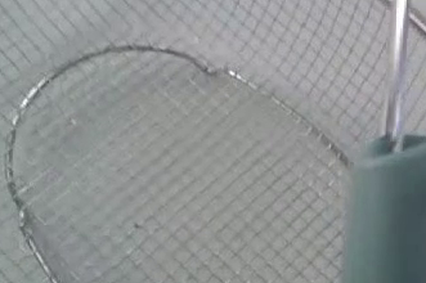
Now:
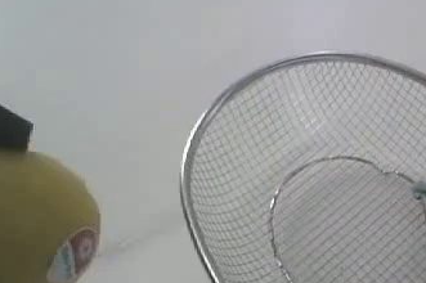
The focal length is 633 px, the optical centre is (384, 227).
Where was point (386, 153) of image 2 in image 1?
[211, 41]
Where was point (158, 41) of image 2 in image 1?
out of view
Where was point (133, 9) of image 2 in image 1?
out of view
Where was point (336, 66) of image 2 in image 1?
out of view
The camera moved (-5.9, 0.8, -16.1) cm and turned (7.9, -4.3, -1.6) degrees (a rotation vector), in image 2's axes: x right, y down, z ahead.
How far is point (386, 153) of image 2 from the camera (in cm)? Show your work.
Same point in image 1: (211, 41)
Lens distortion: small
With the camera's turn undone = (211, 41) rotated by (-7.9, 4.3, 1.6) degrees = (269, 131)
Shift in x = 269 - 386 = -117 px
Pixels from centre = 269 - 384 = -115 px
Depth = (focal length × move right - pixels from centre × move ahead) / shift = (633 × (-5.9) - (-115) × (-16.1)) / (-117) = (-3734.7 - 1851.5) / (-117) = -5586.2 / (-117) = 47.7 cm
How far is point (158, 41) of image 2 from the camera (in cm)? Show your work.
Same point in image 1: out of view, so can't triangulate
Depth by eye ≈ 54.2 cm
